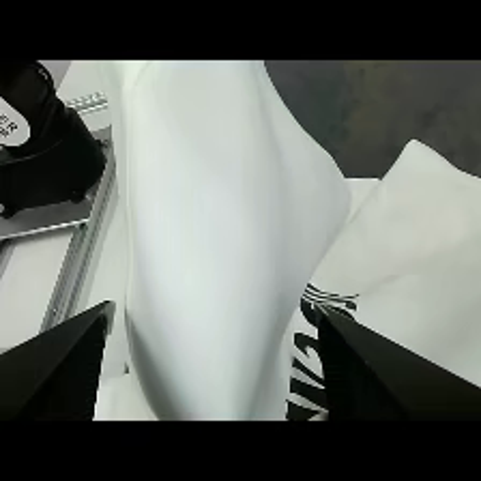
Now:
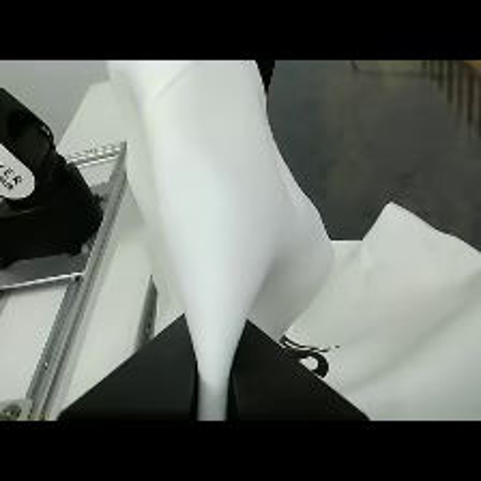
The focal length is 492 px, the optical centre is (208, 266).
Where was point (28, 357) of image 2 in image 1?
[37, 305]
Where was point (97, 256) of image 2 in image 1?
[101, 203]
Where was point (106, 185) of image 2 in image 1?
[106, 131]
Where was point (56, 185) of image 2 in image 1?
[56, 129]
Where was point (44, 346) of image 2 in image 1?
[51, 294]
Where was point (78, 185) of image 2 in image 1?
[78, 130]
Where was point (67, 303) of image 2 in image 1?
[73, 250]
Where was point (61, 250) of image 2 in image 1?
[64, 197]
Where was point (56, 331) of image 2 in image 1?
[63, 279]
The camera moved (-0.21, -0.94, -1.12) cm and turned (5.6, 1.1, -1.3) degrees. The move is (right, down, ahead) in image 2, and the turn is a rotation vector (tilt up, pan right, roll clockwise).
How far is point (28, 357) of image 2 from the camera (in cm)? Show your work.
In image 1: (37, 305)
Lens distortion: small
Corrected for the turn = (37, 305) rotated by (-5.6, -1.1, 1.3) degrees = (23, 350)
Shift in y = 350 - 357 = -7 px, too small to triangulate
Depth by eye: about 54.5 cm
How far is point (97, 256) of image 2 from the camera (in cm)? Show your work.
In image 1: (101, 203)
Lens distortion: small
Corrected for the turn = (101, 203) rotated by (-5.6, -1.1, 1.3) degrees = (93, 249)
Shift in y = 249 - 256 = -7 px, too small to triangulate
Depth by eye: about 64.5 cm
